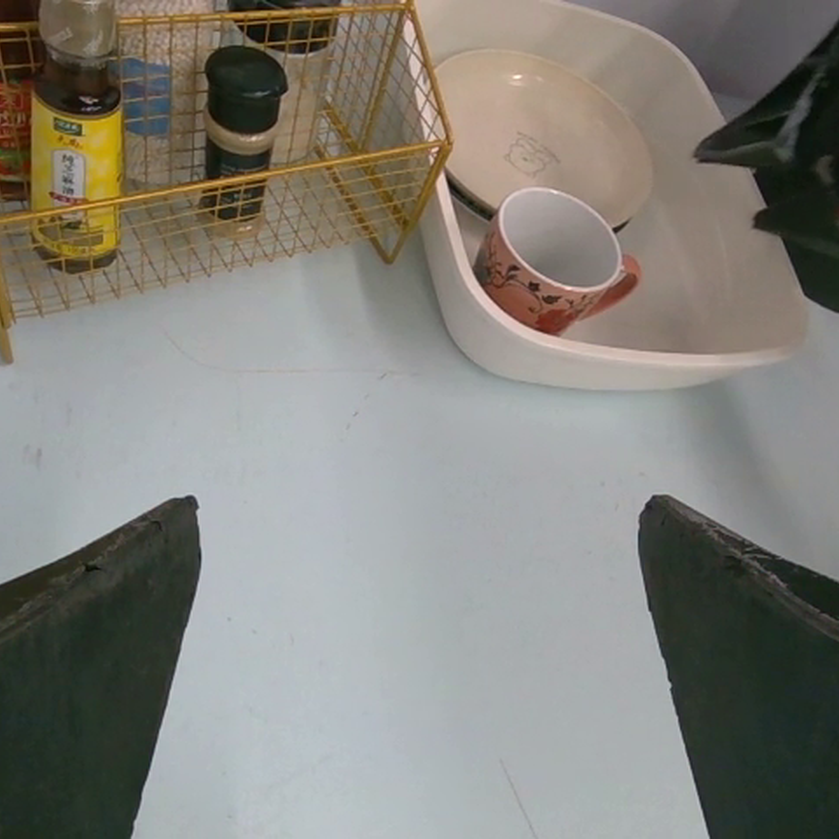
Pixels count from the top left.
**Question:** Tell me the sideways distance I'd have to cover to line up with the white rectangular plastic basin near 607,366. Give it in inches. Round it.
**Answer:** 4 in to the right.

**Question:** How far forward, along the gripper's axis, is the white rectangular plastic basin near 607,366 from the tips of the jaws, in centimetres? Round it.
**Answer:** 24 cm.

